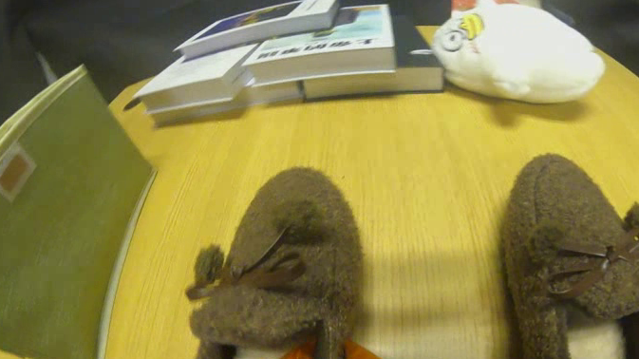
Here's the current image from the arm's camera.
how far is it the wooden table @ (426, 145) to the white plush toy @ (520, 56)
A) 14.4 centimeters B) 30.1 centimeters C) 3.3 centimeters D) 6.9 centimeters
A)
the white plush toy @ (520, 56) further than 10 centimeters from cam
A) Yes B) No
A)
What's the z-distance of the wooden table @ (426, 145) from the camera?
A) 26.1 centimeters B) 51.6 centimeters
A)
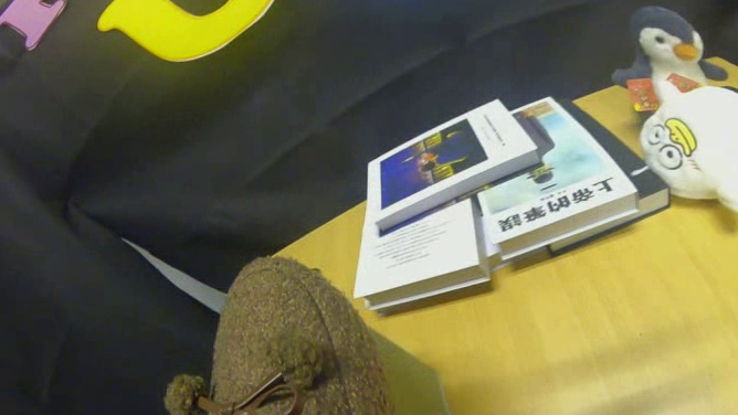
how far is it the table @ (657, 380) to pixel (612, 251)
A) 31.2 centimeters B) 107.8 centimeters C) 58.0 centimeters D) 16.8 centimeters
D)
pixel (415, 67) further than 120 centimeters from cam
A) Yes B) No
B)
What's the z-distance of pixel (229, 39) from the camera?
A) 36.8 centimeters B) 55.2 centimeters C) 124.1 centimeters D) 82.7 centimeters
B)
